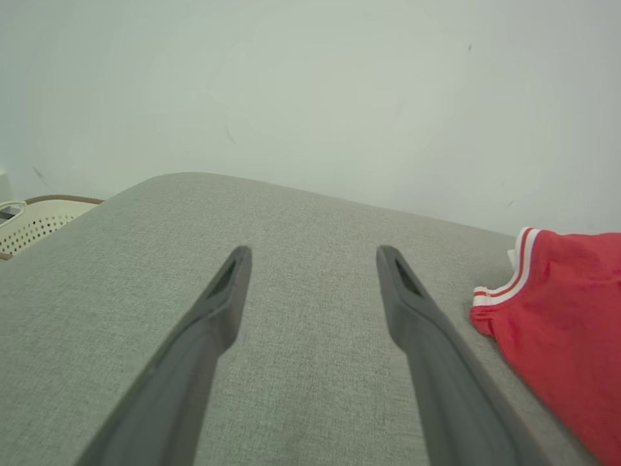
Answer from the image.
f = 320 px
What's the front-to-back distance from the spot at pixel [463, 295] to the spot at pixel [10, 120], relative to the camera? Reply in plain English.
The spot at pixel [10, 120] is more remote from the camera than the spot at pixel [463, 295] by 13.3 inches.
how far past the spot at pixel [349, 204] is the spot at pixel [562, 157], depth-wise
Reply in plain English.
From the camera, the spot at pixel [562, 157] is more distant than the spot at pixel [349, 204] by 4.2 inches.
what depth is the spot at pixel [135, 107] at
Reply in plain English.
The camera is separated from the spot at pixel [135, 107] by 22.7 inches.
